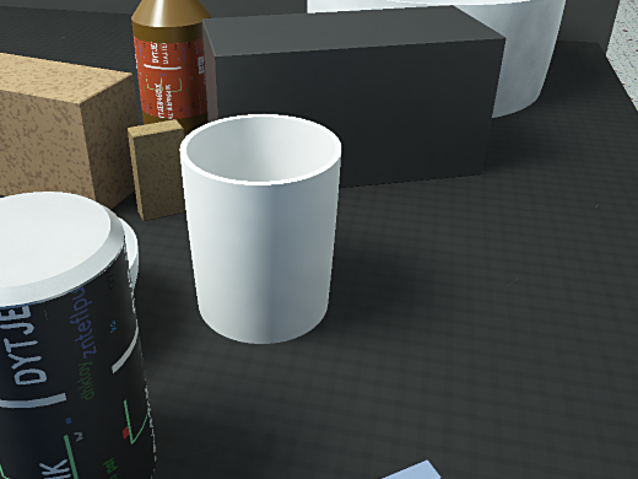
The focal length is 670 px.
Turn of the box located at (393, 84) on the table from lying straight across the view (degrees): 14
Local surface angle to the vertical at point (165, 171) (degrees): 0
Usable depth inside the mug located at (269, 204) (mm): 92
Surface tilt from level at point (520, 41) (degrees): 89
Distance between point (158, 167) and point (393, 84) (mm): 171
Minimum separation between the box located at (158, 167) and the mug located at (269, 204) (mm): 47
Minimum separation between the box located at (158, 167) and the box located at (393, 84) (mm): 26
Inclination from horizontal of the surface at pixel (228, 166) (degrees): 89
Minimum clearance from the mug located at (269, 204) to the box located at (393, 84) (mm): 48
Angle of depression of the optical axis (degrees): 34
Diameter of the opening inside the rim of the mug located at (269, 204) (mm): 75
